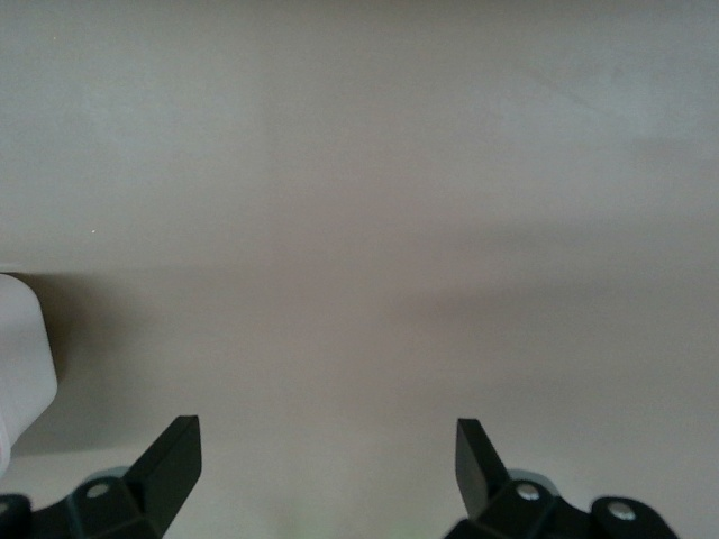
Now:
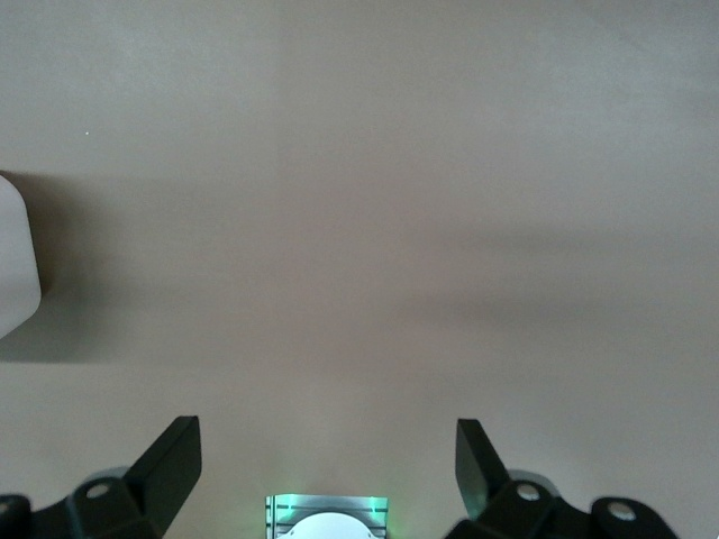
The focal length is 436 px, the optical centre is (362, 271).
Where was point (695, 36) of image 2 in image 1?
[641, 92]
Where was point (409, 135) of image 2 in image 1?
[392, 204]
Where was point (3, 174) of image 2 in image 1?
[18, 276]
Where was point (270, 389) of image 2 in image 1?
[284, 450]
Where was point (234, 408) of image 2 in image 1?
[251, 472]
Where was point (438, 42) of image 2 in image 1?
[410, 119]
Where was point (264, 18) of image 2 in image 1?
[249, 115]
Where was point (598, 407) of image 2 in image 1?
[601, 435]
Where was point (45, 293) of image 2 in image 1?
[61, 382]
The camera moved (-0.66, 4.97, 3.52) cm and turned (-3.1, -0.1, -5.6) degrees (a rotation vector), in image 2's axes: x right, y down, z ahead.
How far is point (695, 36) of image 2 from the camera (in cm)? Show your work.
In image 1: (641, 92)
Lens distortion: small
With the camera's turn undone = (641, 92) rotated by (3.1, 0.1, 5.6) degrees = (666, 93)
Parallax in y = 93 − 36 = 57 px
Pixels from centre = 93 − 271 = -178 px
Depth = (focal length × move down − pixels from centre × move ahead) ÷ parallax = (436 × 4.97 − (-178) × 3.52) ÷ 57 = (2166.92 − (-626.56)) ÷ 57 = 2793.48 ÷ 57 = 49.0 cm
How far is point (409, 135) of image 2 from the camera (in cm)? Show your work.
In image 1: (392, 204)
Lens distortion: small
With the camera's turn undone = (392, 204) rotated by (3.1, 0.1, 5.6) degrees = (401, 183)
Parallax in y = 183 − 135 = 48 px
Pixels from centre = 183 − 271 = -88 px
Depth = (focal length × move down − pixels from centre × move ahead) ÷ parallax = (436 × 4.97 − (-88) × 3.52) ÷ 48 = (2166.92 − (-309.76)) ÷ 48 = 2476.68 ÷ 48 = 51.6 cm
